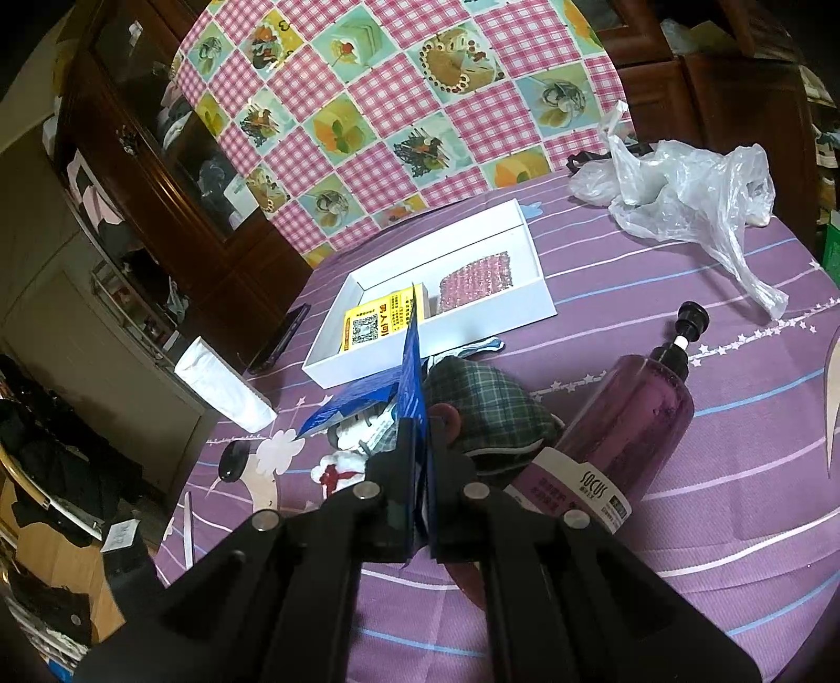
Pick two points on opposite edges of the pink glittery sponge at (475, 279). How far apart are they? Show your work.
Physical size: about 7.7 cm
Edge pixels: (440, 293), (510, 267)
Size in pixels = sqrt((510 - 440)^2 + (293 - 267)^2) = 75 px
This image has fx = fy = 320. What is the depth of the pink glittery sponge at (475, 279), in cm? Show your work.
Distance = focal length * physical size / size in pixels = 320 * 7.7 / 75 = 32.9 cm
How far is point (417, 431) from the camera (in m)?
0.113
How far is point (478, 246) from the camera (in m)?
0.402
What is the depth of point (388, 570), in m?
0.171
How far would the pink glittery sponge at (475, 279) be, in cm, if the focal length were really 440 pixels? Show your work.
Distance = focal length * physical size / size in pixels = 440 * 7.7 / 75 = 45.2 cm
